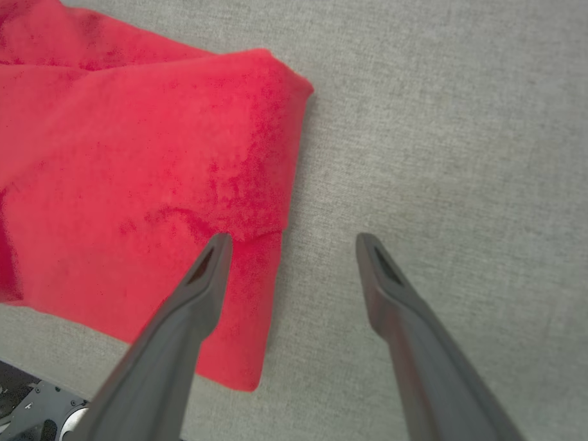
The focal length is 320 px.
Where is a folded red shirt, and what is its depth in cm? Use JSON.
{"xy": [72, 176], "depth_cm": 13.7}
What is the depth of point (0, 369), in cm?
41.6
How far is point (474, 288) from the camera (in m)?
0.148
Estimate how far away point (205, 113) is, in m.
0.127
